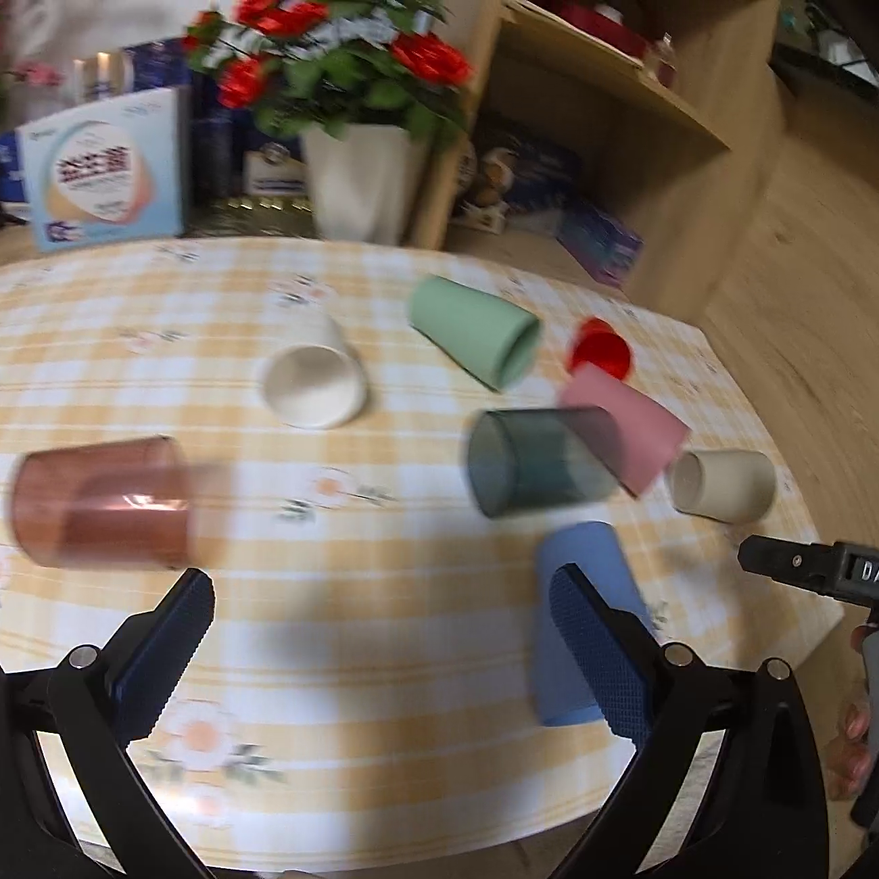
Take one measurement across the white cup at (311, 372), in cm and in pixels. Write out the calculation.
Physical size ≈ 6.7 cm
Endpoints: (275, 350), (363, 404)
Size in the image = sqrt((363 - 275)^2 + (404 - 350)^2) = 103 px
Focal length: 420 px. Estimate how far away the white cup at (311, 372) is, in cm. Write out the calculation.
Depth = focal length * physical size / size in the image = 420 * 6.7 / 103 = 27.3 cm
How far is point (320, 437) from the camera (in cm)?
28.1
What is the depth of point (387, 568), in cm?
23.0
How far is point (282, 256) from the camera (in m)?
0.438
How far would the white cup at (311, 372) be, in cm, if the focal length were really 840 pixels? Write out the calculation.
Depth = focal length * physical size / size in the image = 840 * 6.7 / 103 = 54.6 cm
